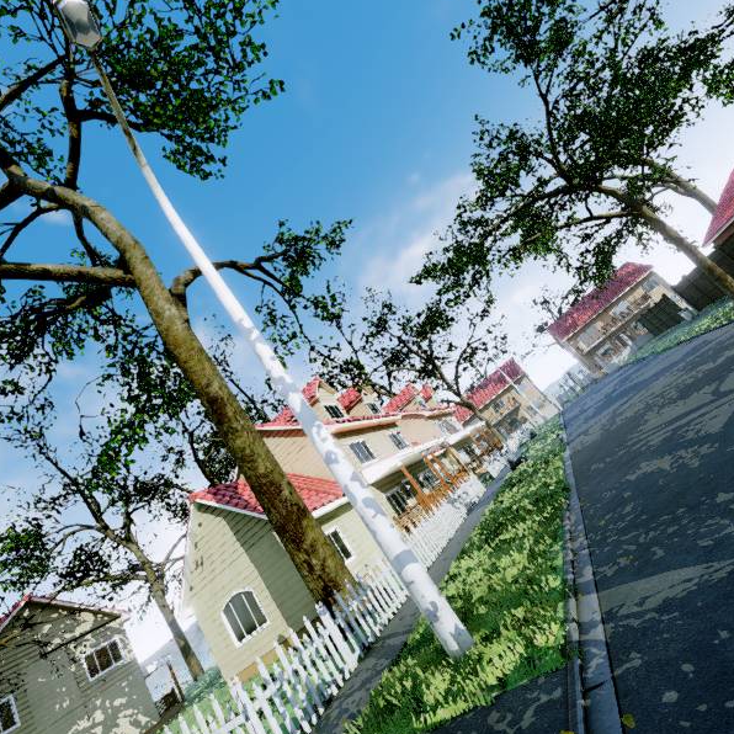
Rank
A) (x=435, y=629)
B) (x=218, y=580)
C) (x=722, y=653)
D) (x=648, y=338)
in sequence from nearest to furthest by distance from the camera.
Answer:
(x=722, y=653), (x=435, y=629), (x=218, y=580), (x=648, y=338)

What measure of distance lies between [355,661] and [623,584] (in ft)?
15.8

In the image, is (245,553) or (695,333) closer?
(245,553)

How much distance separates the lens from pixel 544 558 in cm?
513

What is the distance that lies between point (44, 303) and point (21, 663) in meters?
18.5

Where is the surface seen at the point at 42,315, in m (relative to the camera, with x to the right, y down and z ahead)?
(-11.06, -1.71, 13.30)

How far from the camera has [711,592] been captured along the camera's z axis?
8.70ft

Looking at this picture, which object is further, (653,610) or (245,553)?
(245,553)

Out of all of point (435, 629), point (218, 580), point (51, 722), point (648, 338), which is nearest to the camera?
point (435, 629)

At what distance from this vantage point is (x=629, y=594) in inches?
129

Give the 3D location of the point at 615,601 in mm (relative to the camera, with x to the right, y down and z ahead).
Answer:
(2111, 2008, 3347)

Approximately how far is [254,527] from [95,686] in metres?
16.4

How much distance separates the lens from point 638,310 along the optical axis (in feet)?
159

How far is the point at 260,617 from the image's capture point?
13.9 meters

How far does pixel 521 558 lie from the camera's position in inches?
229

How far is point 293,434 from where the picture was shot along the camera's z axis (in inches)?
776

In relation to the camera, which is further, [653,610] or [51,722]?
[51,722]

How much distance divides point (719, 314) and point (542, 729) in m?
21.2

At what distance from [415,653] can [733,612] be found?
12.3 ft

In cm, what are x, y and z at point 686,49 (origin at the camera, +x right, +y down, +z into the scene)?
(1730, -1714, 2198)

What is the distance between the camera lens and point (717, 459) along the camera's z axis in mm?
4502

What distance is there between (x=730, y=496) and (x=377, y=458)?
1731cm

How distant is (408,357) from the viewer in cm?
6123
